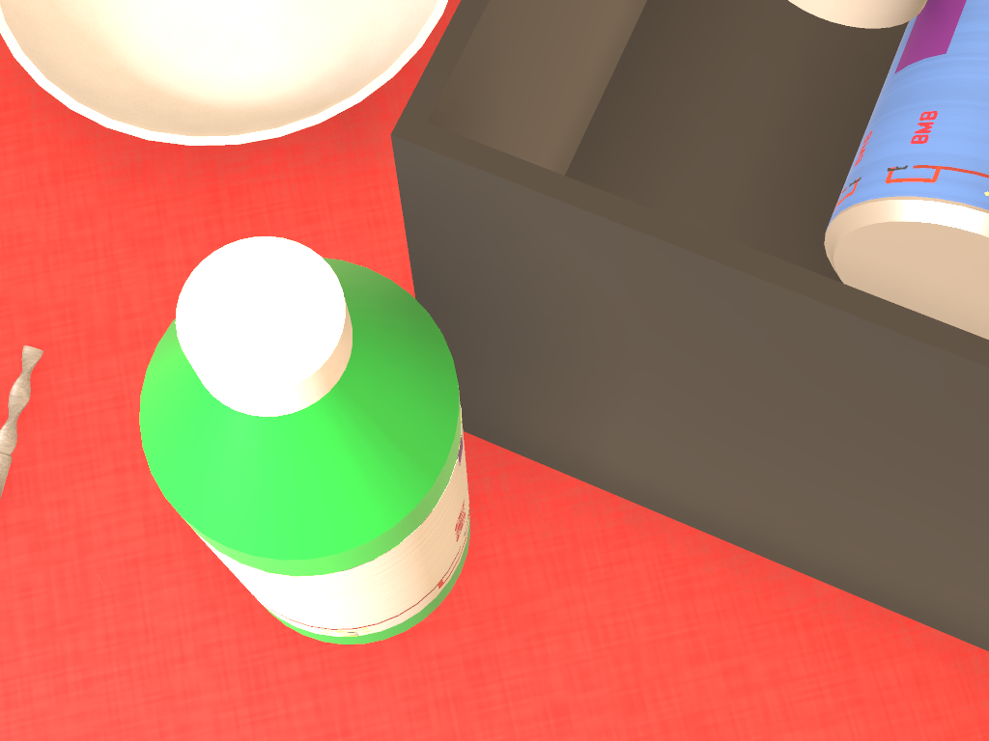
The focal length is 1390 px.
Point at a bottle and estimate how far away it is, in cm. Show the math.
Location: (312, 438)
Edge pixels: (203, 541), (436, 326)
Size in the image = √((436 − 203)² + (541 − 326)²) = 317 px
True size ≈ 6.5 cm
Distance from the camera = focal length × true size ÷ size in the image = 1390 × 6.5 ÷ 317 = 28.5 cm
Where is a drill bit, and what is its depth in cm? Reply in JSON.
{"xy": [15, 409], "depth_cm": 40.7}
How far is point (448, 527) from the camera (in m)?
0.332
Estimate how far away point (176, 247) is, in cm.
43.0
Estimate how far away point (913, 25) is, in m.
0.399
